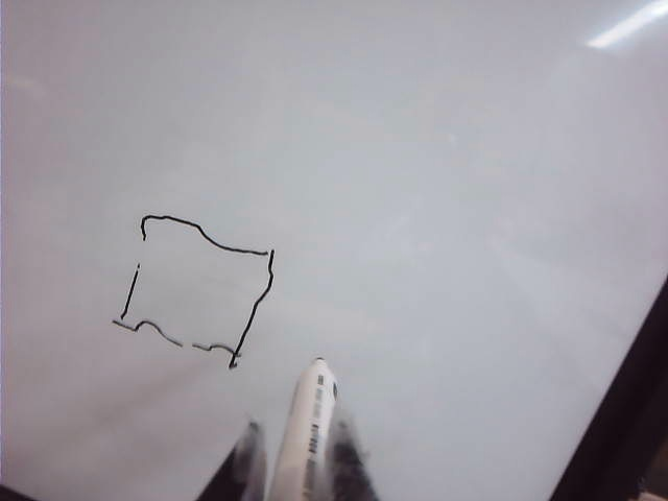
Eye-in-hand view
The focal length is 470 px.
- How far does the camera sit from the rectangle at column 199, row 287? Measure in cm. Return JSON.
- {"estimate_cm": 33.6}
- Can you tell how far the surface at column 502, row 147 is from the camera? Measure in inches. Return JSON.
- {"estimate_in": 10.9}
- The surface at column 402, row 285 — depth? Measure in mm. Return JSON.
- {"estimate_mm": 306}
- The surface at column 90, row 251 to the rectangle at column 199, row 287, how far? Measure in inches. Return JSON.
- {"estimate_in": 3.5}
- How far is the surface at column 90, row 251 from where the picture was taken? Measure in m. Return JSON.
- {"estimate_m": 0.348}
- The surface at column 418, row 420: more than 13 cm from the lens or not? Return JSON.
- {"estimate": true}
